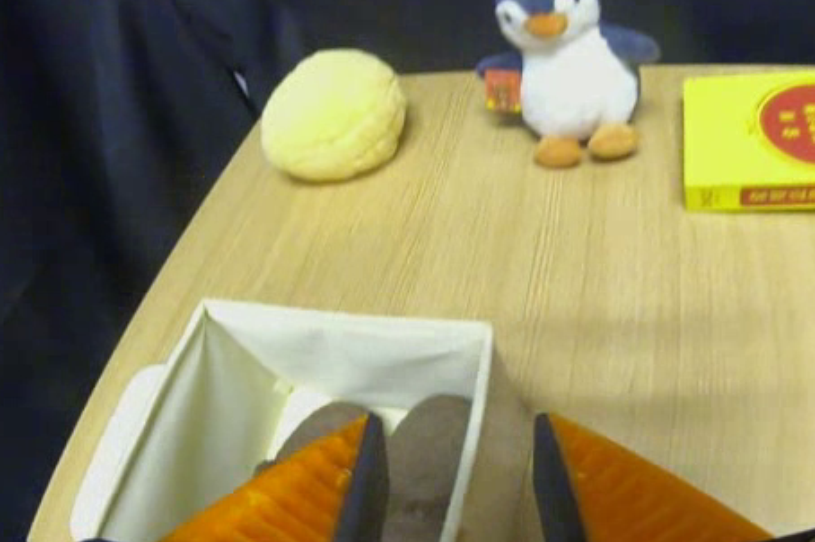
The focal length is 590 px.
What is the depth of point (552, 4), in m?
0.506
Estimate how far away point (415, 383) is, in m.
0.350
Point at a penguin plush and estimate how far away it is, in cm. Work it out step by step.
Position in the image: (566, 65)
Opposite edges: (517, 62), (657, 57)
Size in pixels = sqrt((657 - 517)^2 + (62 - 57)^2) = 140 px
True size: about 13.9 cm
Depth = focal length * true size / size in pixels = 590 * 13.9 / 140 = 58.6 cm
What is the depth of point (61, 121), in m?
0.792
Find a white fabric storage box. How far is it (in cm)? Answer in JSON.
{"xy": [345, 327], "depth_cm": 31.0}
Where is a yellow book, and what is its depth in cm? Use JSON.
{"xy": [812, 142], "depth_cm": 46.9}
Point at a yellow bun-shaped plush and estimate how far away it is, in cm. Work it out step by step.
Position in the image: (333, 112)
Opposite edges: (260, 143), (403, 89)
Size in pixels = sqrt((403 - 260)^2 + (143 - 89)^2) = 153 px
True size: about 16.7 cm
Depth = focal length * true size / size in pixels = 590 * 16.7 / 153 = 64.4 cm
